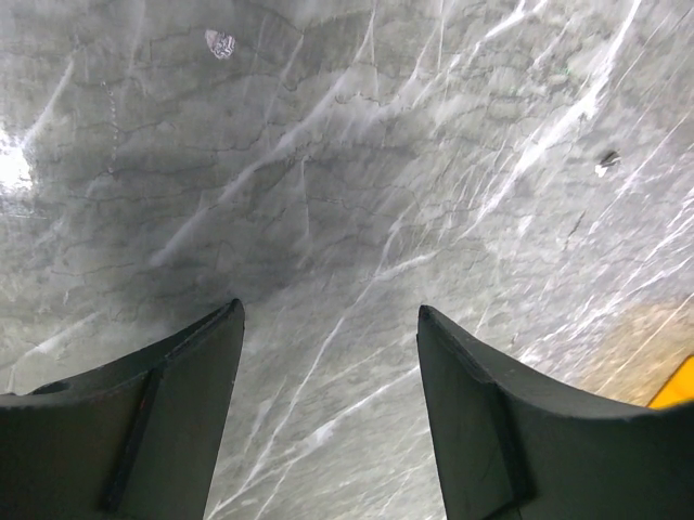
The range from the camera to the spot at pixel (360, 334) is 18.7cm.
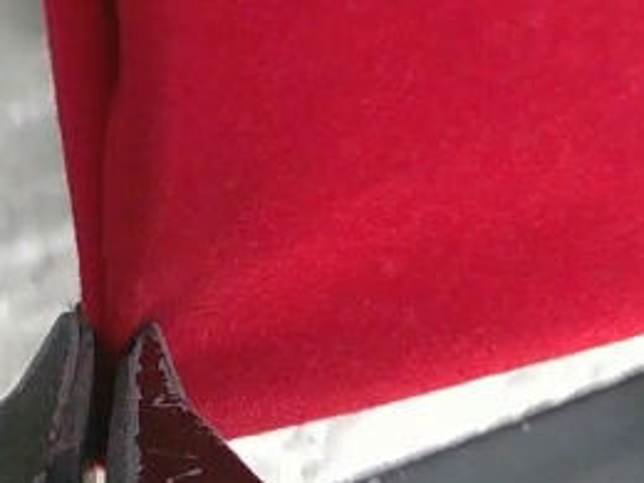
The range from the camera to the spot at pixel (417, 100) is 23.2cm.
